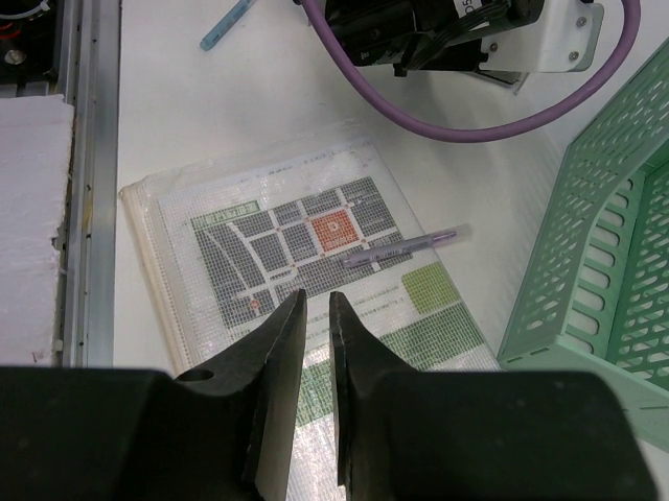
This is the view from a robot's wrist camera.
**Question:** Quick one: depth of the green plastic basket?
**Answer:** ~36.1 centimetres

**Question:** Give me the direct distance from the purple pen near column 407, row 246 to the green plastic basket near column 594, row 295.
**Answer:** ~17.3 centimetres

